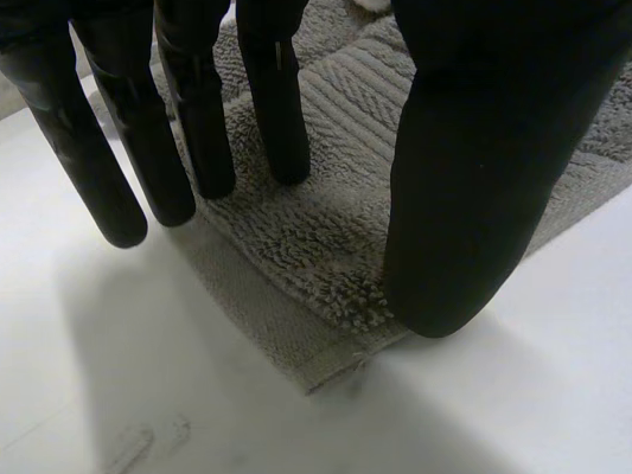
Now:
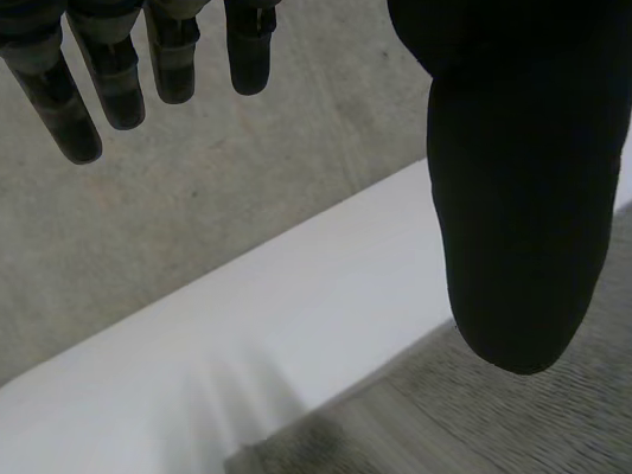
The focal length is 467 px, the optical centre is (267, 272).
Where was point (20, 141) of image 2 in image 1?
out of view
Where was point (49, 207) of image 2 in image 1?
out of view
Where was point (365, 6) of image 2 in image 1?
out of view
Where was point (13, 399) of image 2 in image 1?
out of view
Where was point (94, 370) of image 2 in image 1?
out of view
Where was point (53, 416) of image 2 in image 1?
out of view
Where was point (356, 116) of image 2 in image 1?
out of view
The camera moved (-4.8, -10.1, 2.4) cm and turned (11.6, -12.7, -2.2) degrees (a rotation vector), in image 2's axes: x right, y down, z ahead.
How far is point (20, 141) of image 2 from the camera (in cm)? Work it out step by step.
Match in image 1: out of view, so can't triangulate
Estimated depth ≈ 51.6 cm
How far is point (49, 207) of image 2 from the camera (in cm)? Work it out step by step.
Match in image 1: out of view, so can't triangulate
Estimated depth ≈ 54.2 cm
